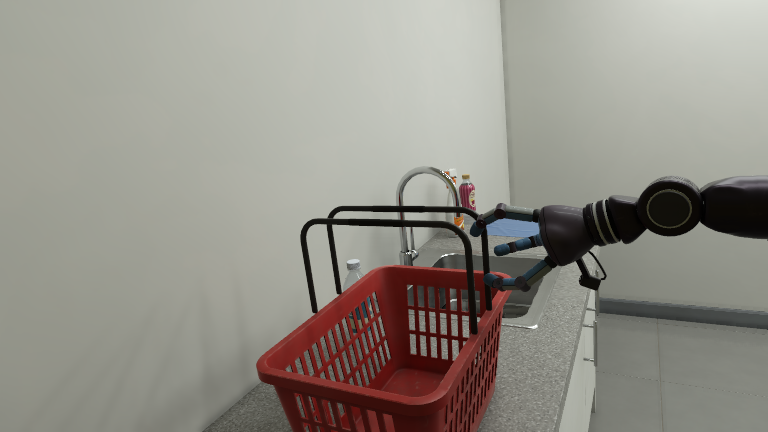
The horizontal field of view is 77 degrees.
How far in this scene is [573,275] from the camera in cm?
145.3

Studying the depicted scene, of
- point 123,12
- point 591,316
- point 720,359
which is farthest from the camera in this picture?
point 720,359

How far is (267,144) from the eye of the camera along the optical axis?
1.101 meters

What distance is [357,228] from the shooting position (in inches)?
57.35

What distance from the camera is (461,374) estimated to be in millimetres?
651

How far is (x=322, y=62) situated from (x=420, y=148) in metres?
0.667

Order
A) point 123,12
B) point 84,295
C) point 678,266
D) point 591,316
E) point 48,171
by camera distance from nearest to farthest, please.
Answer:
1. point 48,171
2. point 84,295
3. point 123,12
4. point 591,316
5. point 678,266

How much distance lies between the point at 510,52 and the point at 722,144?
4.038 feet

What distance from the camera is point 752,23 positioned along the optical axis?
2359 millimetres

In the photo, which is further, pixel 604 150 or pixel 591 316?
pixel 604 150

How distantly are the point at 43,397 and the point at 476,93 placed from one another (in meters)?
2.205

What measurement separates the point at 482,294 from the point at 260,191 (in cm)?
52.8

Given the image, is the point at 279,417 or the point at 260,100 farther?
the point at 260,100

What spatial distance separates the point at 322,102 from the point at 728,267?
256.3 centimetres

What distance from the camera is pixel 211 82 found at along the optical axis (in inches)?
37.61

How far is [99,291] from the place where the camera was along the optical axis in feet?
2.506

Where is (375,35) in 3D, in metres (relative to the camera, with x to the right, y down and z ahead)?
(-0.027, -0.569, 1.535)

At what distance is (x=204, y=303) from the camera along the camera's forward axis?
0.949 metres

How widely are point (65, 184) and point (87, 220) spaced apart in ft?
0.205

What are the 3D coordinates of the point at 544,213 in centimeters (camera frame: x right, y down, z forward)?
(21.9, -0.3, 66.5)

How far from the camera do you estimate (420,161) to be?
1.863m

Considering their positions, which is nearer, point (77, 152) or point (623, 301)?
point (77, 152)

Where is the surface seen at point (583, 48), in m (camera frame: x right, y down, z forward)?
(1.112, -0.934, 2.717)
